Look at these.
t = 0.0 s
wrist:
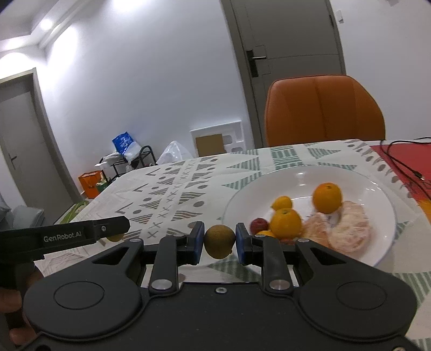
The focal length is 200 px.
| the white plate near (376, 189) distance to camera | 8.0 inches |
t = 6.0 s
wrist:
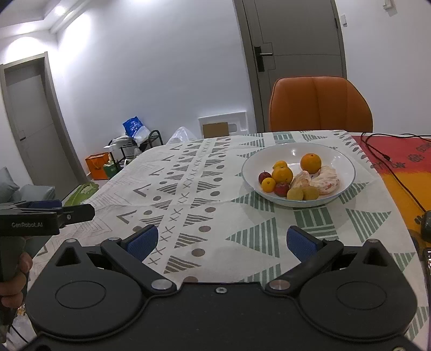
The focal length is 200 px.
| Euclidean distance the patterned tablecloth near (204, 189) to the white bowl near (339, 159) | 10.9 inches |
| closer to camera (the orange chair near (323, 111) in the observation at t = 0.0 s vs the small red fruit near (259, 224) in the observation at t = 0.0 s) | The small red fruit |
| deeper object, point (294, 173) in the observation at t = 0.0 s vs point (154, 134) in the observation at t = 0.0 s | Point (154, 134) in the observation at t = 0.0 s |
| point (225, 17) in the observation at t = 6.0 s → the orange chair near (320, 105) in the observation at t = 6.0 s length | 50.4 inches |
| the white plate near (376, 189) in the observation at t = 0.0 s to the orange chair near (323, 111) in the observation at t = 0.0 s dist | 21.8 inches |
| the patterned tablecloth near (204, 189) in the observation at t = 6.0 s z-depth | 15.8 inches |
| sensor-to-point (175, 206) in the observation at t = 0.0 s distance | 13.7 inches |
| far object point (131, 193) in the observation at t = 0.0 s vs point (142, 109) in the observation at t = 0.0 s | Point (142, 109) in the observation at t = 0.0 s |
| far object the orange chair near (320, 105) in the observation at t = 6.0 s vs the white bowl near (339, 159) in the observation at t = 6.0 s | The orange chair |
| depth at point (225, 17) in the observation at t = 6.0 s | 52.4 inches |
